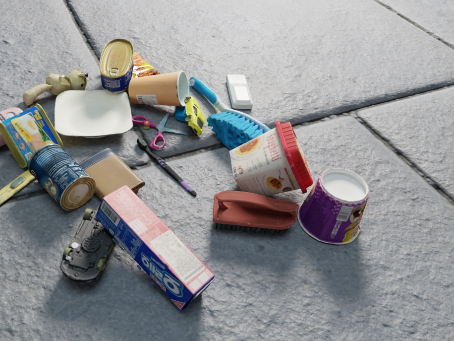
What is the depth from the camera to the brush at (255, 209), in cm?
79.2
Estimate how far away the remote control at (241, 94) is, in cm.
109.6
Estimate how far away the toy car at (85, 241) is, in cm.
74.1
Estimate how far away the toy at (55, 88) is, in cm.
104.2
